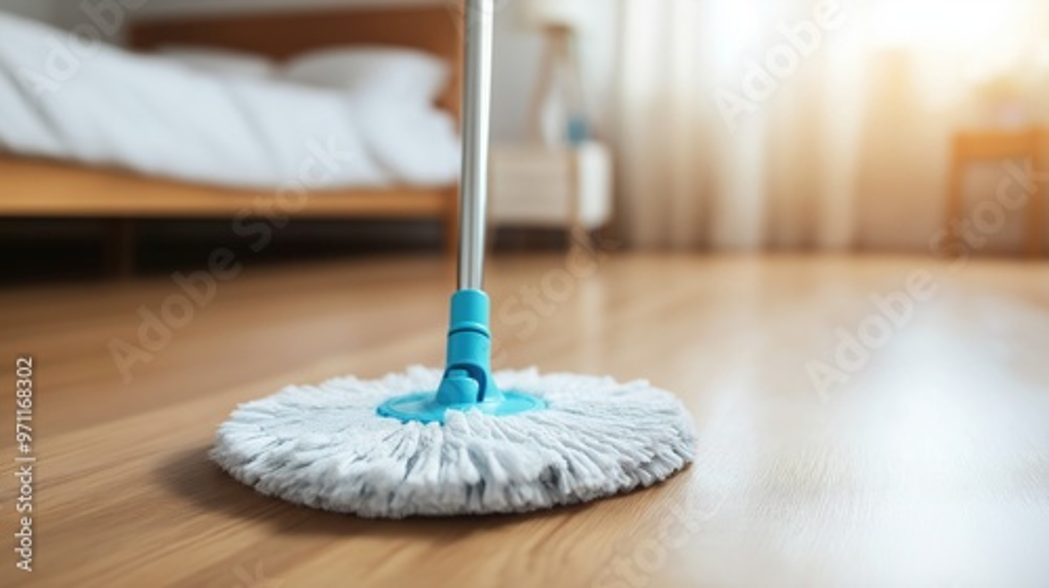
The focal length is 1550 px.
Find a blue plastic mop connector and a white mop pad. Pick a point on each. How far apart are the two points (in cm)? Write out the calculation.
Blue plastic mop connector: at (464, 372), depth ≈ 108.7 cm
White mop pad: at (460, 448), depth ≈ 103.5 cm
Offset in the image plane ≈ 4.8 cm
Depth offset = 108.7 - 103.5 = 5.2 cm
Distance = √(offset in the image plane² + depth offset²) = √(4.8² + 5.2²) = 7.1 cm
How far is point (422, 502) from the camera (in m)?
1.016
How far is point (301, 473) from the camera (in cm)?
103.2
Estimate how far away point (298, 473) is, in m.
1.033
